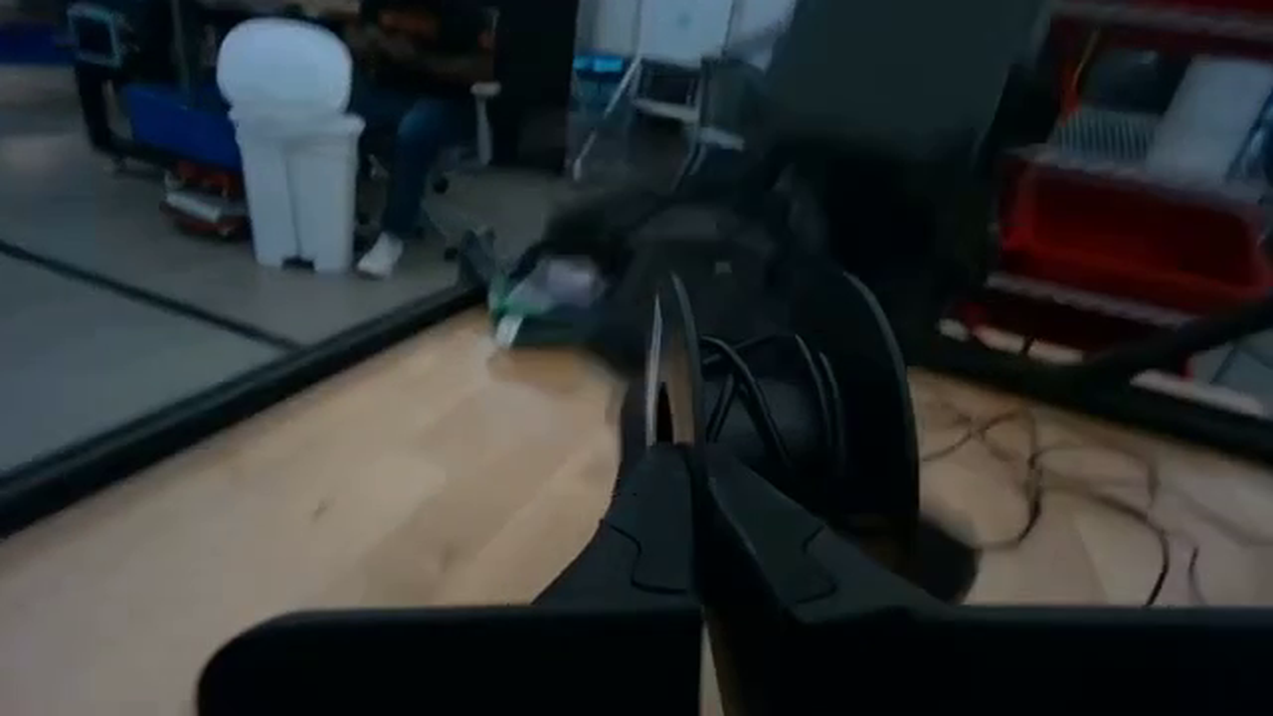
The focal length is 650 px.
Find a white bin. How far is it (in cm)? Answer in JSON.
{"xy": [299, 150], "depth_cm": 243.1}
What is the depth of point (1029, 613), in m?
0.036
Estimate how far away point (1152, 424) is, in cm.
52.8
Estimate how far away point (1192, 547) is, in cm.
39.2
